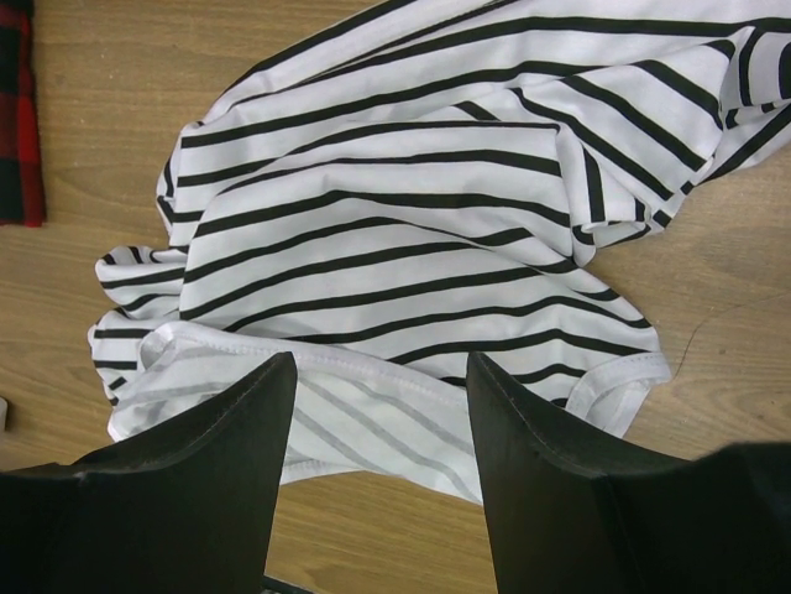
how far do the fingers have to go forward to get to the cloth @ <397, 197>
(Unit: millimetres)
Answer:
Close to 73 mm.
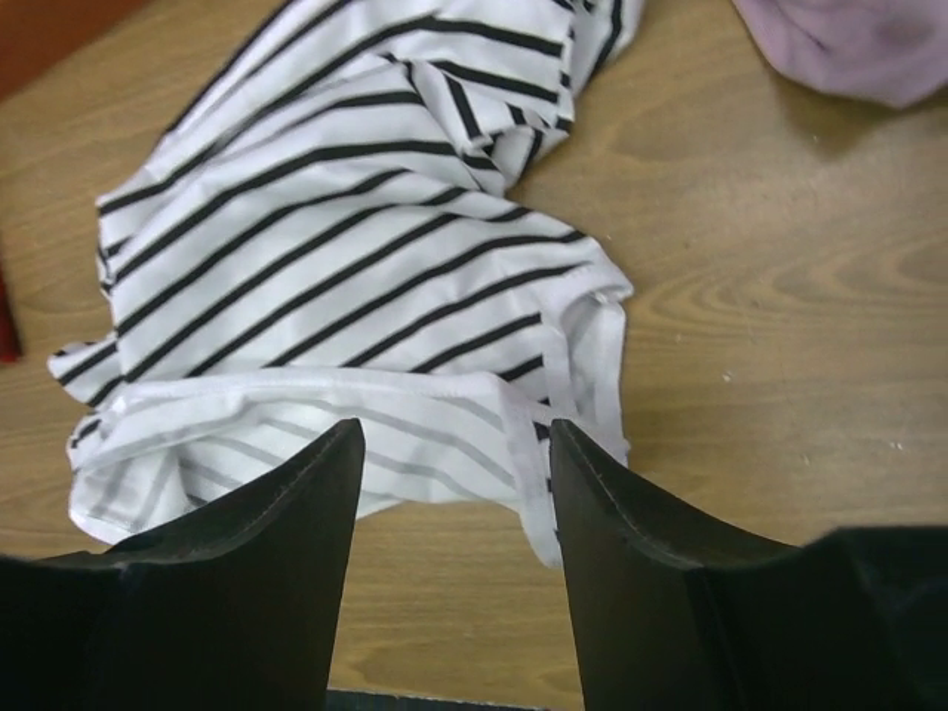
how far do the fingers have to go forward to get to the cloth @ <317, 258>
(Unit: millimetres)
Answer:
Close to 115 mm.
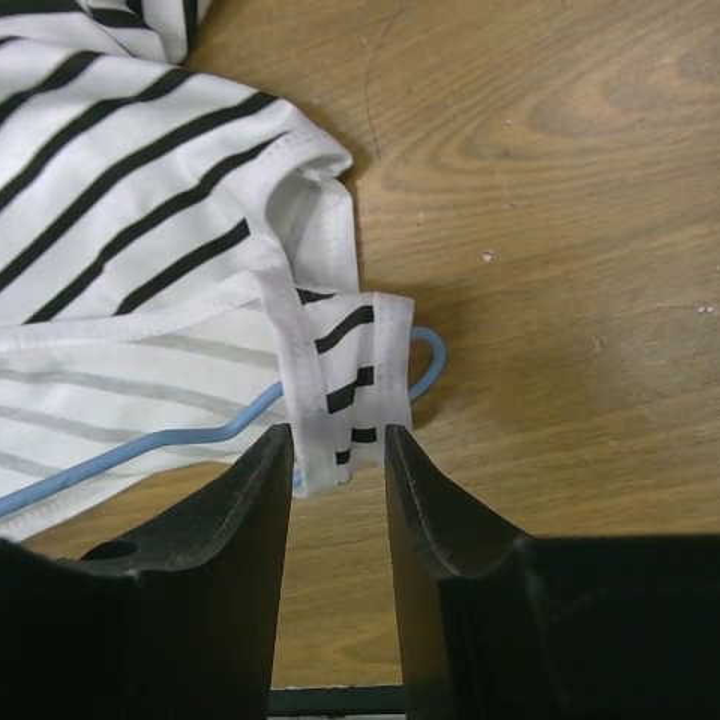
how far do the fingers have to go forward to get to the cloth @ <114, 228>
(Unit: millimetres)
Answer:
Close to 84 mm.
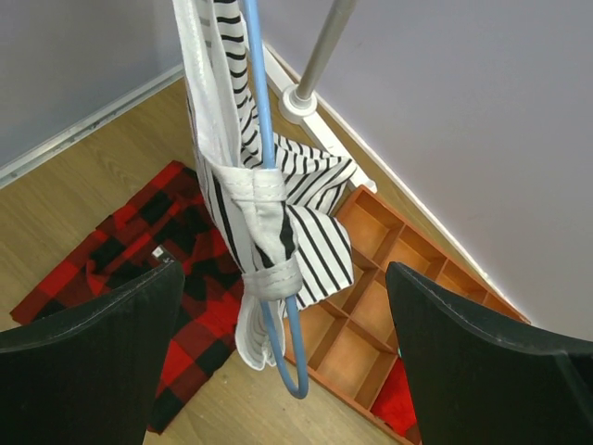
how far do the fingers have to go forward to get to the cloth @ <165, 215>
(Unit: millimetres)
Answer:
Close to 227 mm.
